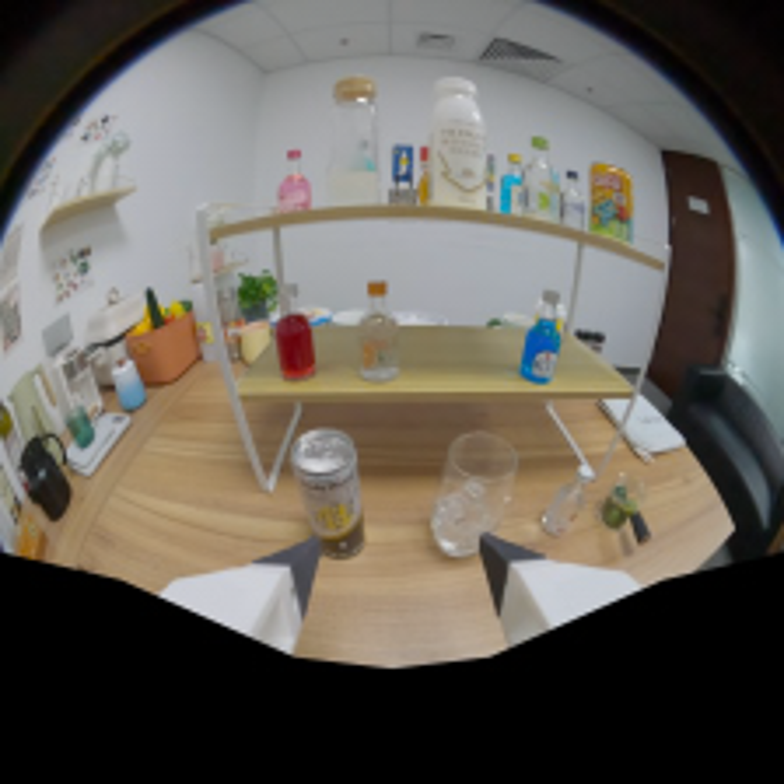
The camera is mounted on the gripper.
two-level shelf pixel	(439, 369)
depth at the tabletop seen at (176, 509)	13 in
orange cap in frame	YES
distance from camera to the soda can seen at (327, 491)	9 in
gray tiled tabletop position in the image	not in the image
